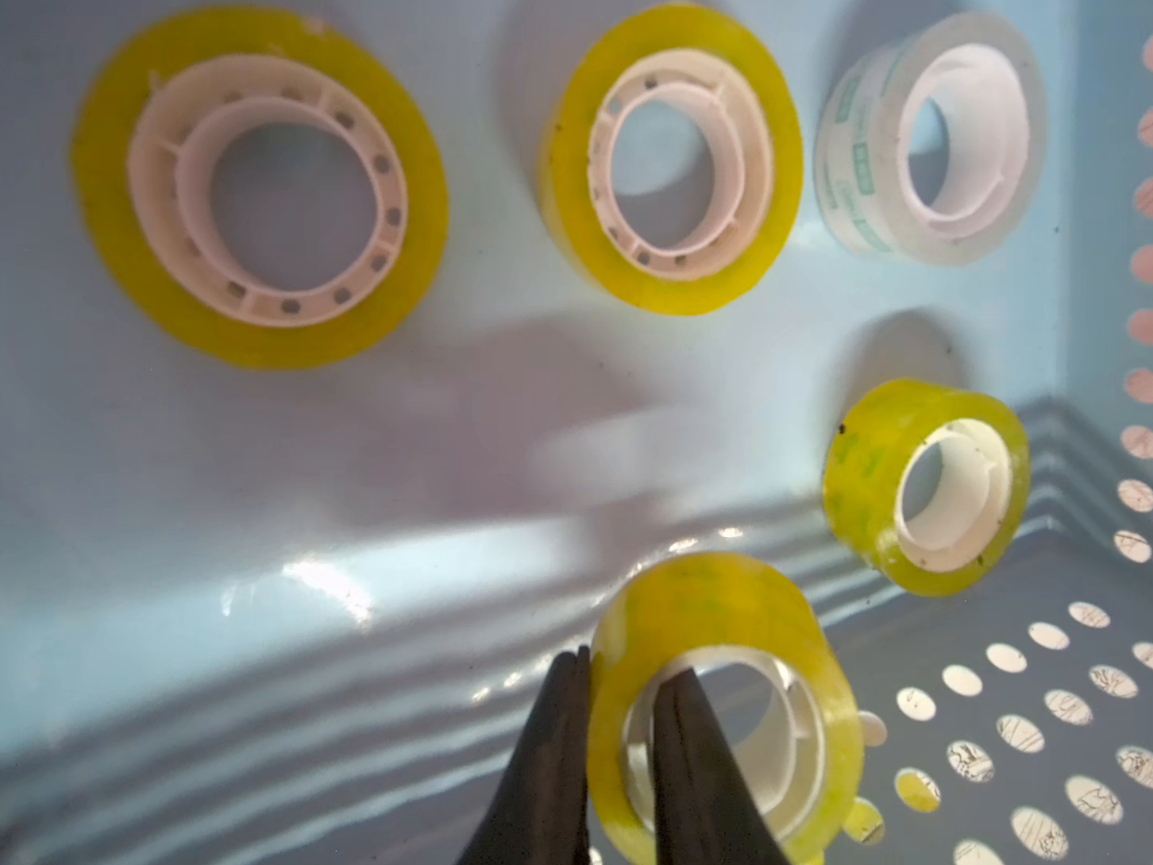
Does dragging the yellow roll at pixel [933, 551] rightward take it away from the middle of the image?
yes

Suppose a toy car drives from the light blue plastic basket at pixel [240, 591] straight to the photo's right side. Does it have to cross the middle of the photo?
yes

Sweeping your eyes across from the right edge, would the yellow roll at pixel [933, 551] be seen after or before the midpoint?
before

